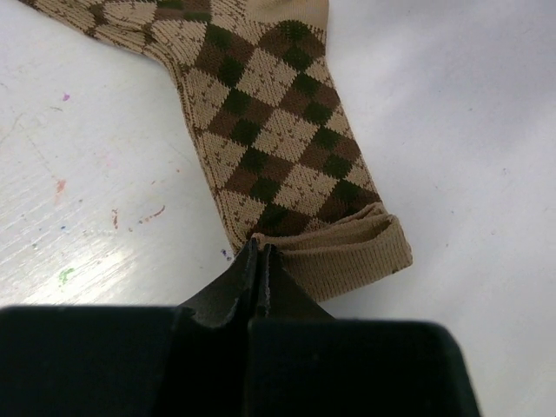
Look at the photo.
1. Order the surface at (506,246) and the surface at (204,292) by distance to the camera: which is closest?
The surface at (204,292).
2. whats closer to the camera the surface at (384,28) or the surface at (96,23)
The surface at (96,23).
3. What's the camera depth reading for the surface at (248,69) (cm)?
16.1 centimeters.
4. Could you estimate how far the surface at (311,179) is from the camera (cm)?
16.3 centimeters.
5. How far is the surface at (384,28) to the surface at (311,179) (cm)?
11.0 centimeters.
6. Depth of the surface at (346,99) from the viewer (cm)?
18.6 centimeters.
